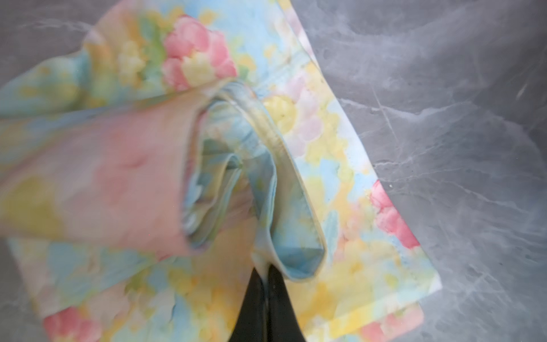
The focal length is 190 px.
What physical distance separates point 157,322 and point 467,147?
23.3 centimetres

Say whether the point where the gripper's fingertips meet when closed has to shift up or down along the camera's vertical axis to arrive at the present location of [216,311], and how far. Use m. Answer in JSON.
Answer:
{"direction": "down", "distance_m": 0.036}

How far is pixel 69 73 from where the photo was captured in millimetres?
124

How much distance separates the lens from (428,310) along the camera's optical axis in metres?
0.129

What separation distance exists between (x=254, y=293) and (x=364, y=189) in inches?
3.49

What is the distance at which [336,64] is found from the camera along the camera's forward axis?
13.0 cm

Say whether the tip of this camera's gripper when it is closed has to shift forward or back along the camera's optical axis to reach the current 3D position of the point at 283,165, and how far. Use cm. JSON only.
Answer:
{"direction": "forward", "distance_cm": 2.3}

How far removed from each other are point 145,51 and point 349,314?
198mm

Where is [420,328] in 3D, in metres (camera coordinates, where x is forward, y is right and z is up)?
(0.129, 0.104, -0.101)

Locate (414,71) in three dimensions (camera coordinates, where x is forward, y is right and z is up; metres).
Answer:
(0.130, 0.100, 0.061)

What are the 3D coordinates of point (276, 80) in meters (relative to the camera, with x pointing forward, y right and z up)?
(0.120, 0.006, 0.051)

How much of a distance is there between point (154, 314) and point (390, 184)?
17.6cm

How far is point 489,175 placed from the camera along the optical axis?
0.128 m

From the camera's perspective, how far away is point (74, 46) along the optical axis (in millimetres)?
134

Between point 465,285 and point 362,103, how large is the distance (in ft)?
0.439

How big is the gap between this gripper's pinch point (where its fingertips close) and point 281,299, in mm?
25

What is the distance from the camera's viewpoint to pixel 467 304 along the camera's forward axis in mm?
129

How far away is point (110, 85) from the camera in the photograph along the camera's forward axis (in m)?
0.124

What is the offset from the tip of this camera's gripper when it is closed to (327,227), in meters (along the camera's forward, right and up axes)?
(0.025, 0.039, 0.016)

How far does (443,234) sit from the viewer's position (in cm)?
12.9

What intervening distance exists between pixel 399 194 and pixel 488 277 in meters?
0.078

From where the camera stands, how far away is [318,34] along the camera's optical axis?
130 mm
